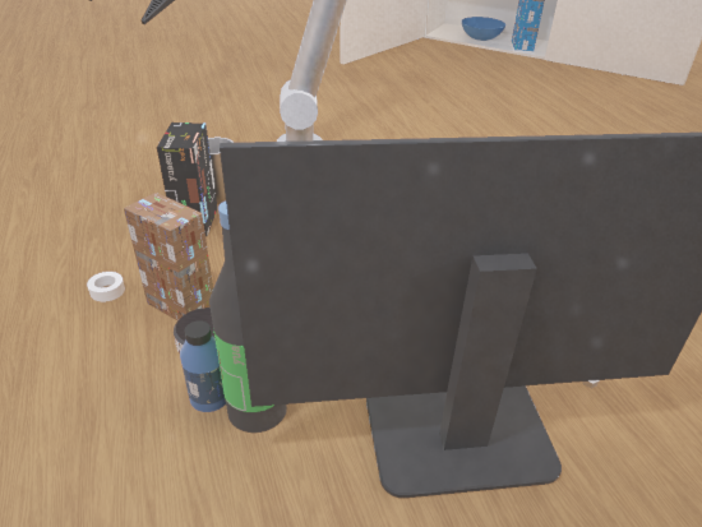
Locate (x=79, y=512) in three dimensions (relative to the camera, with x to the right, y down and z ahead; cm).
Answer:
(-29.7, 27.3, 64.5)

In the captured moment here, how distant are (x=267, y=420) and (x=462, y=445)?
24.1 cm

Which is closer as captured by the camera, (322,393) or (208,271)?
(322,393)

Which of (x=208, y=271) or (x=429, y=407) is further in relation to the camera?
(x=208, y=271)

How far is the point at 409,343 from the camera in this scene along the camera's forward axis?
0.633 m

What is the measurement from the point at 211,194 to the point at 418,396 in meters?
0.565

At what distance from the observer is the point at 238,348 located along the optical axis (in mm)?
652

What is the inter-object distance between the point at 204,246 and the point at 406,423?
37.4 cm

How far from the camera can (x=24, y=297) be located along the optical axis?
937 mm

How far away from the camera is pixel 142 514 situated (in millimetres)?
644

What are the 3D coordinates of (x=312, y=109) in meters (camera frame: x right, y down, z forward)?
(-0.080, -0.317, 1.259)

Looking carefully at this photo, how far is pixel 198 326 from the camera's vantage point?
0.717 metres

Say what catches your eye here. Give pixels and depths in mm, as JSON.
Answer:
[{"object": "box", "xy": [188, 169], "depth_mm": 1008}, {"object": "bottle", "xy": [202, 368], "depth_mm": 715}]

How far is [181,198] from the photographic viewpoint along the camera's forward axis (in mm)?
1041

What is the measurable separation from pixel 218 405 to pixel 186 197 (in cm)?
41.9

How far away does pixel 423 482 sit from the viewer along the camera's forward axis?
0.672 meters

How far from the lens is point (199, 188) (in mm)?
1029
